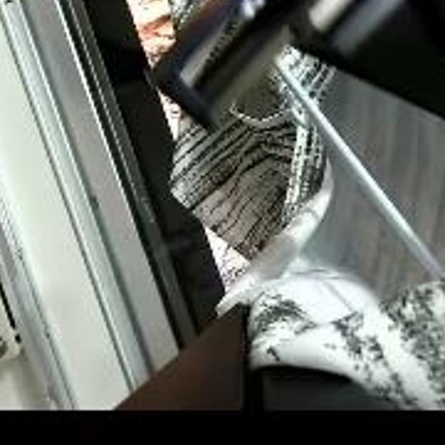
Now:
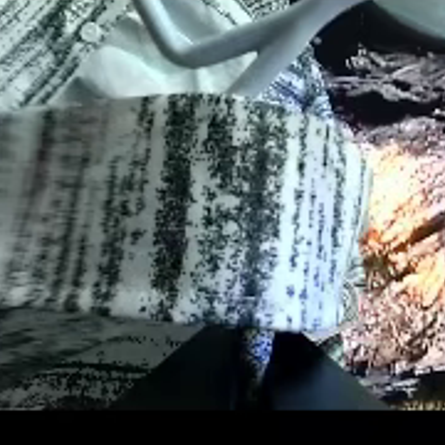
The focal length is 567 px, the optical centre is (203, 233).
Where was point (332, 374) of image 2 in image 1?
on the gripper
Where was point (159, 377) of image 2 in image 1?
on the gripper
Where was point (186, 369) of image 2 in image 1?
on the gripper
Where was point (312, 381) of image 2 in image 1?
on the gripper
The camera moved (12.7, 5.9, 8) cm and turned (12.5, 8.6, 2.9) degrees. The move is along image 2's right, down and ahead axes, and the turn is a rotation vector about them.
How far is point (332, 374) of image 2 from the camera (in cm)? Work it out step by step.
Match in image 1: it moves with the camera, so can't triangulate
Depth ≈ 11.9 cm
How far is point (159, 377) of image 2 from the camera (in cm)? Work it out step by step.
Match in image 1: it moves with the camera, so can't triangulate
Depth ≈ 11.8 cm
